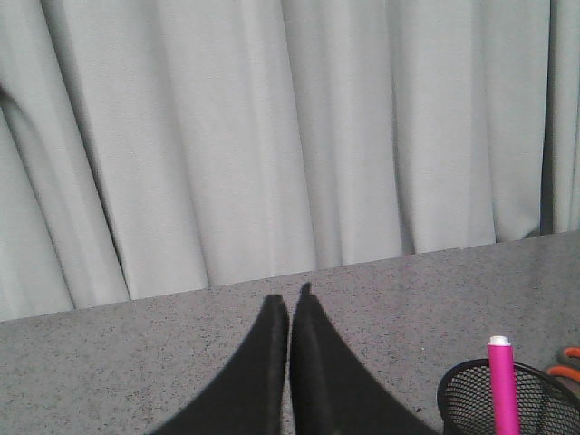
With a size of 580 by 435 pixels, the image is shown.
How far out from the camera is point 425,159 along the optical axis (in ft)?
2.085

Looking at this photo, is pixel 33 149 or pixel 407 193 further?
pixel 407 193

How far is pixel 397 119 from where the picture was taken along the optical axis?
63.8cm

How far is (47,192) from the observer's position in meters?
0.555

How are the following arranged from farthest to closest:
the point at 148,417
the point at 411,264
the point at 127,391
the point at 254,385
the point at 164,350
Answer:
the point at 411,264
the point at 164,350
the point at 127,391
the point at 148,417
the point at 254,385

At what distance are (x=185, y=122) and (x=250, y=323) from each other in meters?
0.271

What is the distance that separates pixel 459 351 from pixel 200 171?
38.7 cm

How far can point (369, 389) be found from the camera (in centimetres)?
7.3

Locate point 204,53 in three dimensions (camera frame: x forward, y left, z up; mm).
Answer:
(560, 108, 182)

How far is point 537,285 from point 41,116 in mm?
637

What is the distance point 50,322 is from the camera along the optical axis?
0.578 meters

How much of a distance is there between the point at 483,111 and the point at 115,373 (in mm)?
557

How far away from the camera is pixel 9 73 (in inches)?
19.85

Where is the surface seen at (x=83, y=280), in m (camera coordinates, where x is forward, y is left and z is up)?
(0.597, 0.274, -0.108)

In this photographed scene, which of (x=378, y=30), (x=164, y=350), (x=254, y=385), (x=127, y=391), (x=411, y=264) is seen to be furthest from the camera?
(x=411, y=264)

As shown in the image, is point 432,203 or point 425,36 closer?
point 425,36

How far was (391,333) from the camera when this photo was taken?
0.508m

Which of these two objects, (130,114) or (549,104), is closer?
(130,114)

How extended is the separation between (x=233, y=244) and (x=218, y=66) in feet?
0.809

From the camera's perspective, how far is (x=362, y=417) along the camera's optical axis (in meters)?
0.064

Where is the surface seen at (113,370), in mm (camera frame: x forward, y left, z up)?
(486, 191, -184)

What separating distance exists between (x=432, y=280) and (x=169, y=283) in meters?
0.358

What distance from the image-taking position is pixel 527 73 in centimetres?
64.8
